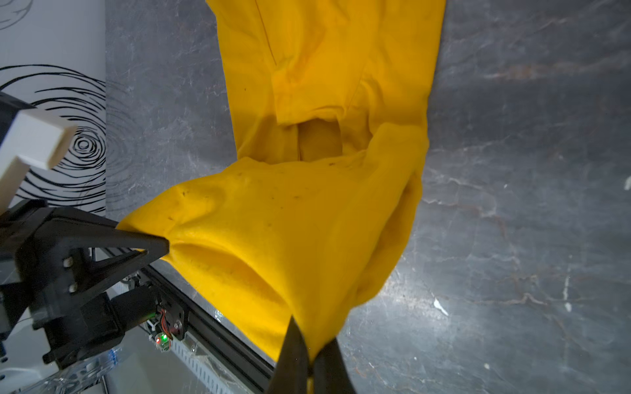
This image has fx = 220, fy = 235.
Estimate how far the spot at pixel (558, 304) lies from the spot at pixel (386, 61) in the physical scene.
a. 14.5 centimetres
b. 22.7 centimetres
b
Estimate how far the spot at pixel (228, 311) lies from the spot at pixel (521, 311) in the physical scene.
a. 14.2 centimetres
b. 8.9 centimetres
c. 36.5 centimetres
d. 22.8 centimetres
d
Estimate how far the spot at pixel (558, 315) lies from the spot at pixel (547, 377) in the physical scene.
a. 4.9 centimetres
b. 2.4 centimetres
a
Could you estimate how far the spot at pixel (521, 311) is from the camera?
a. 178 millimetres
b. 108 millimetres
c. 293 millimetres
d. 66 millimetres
a
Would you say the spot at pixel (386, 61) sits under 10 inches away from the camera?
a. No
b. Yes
b
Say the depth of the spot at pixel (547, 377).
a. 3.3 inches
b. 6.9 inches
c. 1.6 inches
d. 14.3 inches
b
